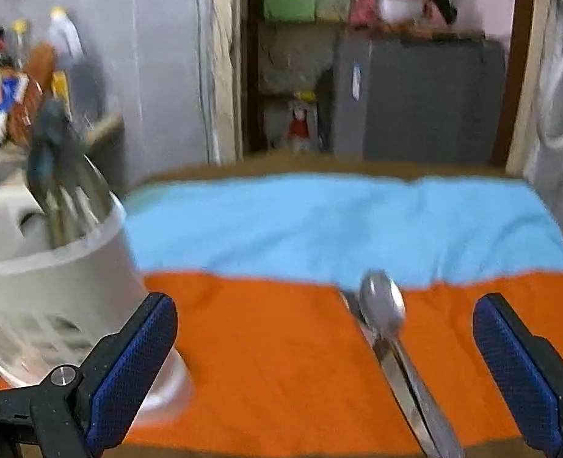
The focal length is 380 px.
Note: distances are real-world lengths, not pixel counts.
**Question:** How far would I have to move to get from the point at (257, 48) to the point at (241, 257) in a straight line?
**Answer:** 170.2 cm.

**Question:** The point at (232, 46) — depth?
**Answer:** 69.3 cm.

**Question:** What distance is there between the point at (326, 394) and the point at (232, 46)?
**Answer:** 68.1 cm.

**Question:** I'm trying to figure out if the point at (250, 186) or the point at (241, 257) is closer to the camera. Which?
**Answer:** The point at (241, 257).

